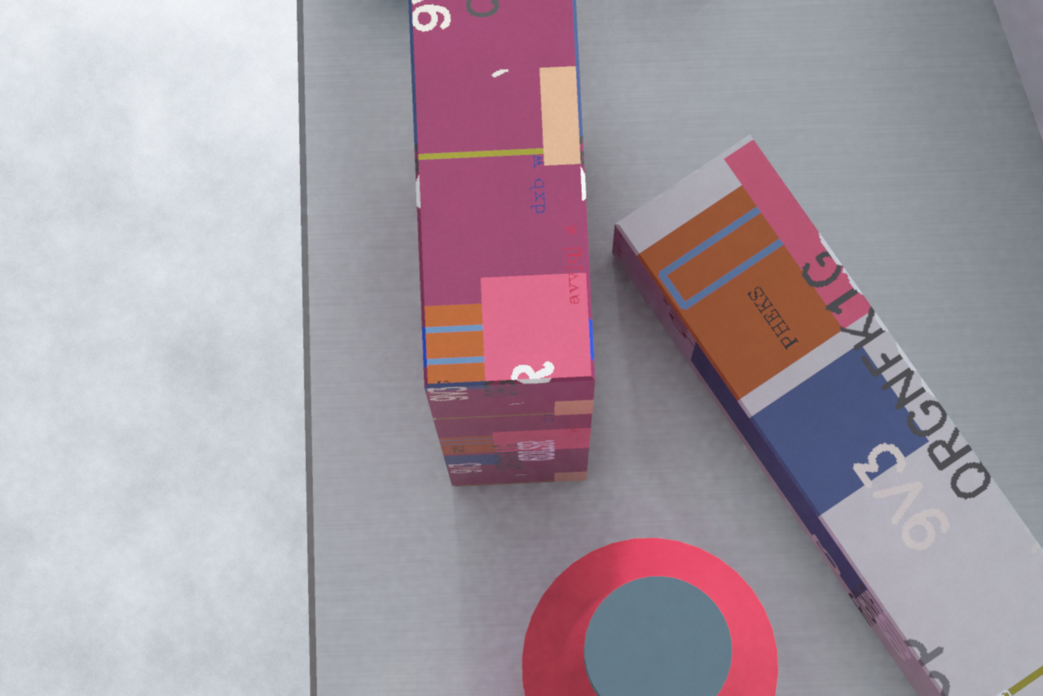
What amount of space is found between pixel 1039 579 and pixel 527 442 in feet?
0.450

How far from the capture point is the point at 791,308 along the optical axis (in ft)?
2.509

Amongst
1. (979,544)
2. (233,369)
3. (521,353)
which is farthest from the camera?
(233,369)

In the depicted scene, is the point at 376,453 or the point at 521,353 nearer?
the point at 521,353

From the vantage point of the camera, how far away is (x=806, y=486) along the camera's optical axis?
75.7cm

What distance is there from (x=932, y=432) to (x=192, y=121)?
0.881 meters

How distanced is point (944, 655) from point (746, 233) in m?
0.117

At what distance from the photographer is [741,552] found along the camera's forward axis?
31.29 inches

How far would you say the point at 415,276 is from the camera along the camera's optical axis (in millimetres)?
808

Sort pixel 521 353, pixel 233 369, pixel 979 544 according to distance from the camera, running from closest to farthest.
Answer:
pixel 521 353
pixel 979 544
pixel 233 369

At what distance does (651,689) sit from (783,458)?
0.158 metres

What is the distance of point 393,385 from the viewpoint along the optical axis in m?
0.803

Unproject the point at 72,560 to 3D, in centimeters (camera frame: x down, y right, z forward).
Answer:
(10.9, -23.0, 154.8)

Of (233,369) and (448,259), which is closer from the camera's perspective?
(448,259)

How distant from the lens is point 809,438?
0.759 metres

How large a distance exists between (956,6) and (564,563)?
0.606 feet

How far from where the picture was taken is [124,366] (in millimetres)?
1564

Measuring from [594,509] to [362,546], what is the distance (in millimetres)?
62

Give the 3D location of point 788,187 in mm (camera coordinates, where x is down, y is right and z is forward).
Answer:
(-43, 72, 811)

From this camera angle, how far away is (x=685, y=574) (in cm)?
64.9

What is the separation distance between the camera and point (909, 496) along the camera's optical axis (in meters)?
0.757

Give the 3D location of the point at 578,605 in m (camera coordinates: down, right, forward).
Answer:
(0.055, 0.012, 0.649)
